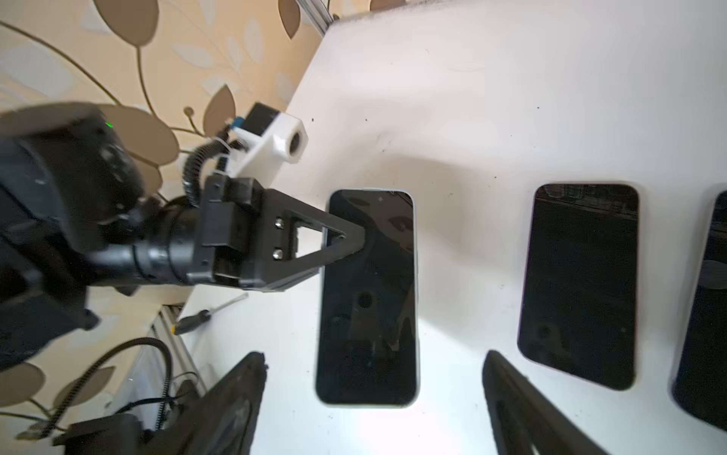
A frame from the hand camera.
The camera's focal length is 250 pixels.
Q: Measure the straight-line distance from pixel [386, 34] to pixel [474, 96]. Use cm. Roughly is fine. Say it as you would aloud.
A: Twenty-five centimetres.
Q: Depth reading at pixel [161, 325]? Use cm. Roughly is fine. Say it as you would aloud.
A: Fifty-three centimetres.
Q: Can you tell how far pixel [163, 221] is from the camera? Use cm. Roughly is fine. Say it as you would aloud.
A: Eighteen centimetres.
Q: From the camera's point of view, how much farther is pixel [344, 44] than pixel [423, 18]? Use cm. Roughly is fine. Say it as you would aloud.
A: Ten centimetres.
